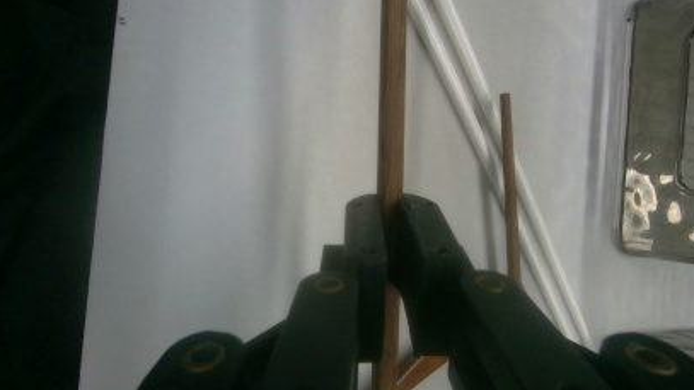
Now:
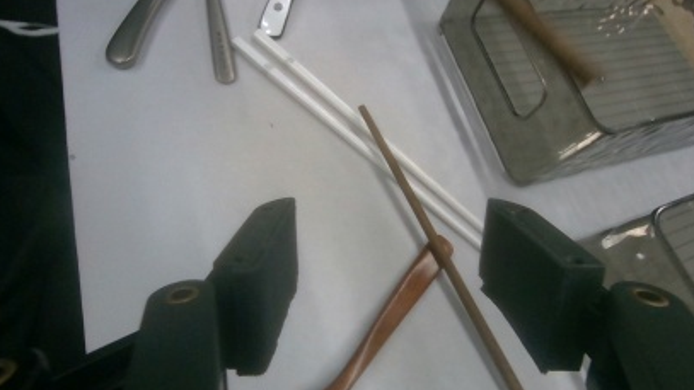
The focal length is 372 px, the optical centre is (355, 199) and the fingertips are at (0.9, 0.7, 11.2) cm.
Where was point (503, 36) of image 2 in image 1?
out of view
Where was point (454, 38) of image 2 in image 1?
[644, 35]
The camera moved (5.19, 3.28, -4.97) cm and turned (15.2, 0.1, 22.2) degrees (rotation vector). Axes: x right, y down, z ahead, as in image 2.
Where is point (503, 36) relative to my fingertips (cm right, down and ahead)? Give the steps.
Same point in image 1: out of view, so can't triangulate
Depth ≈ 23.0 cm
Right of the camera = (x - centre x) × depth / focal length = (503 - 355) × 23.0 / 372 = 9.2 cm
Down from the camera = (y - centre y) × depth / focal length = (36 - 199) × 23.0 / 372 = -10.1 cm
From the fingertips = (right, down, depth) - fingertips = (9.2, -10.1, 23.0) - (0.9, 0.7, 11.2) = (8.3, -10.8, 11.8) cm
Between the fingers? no
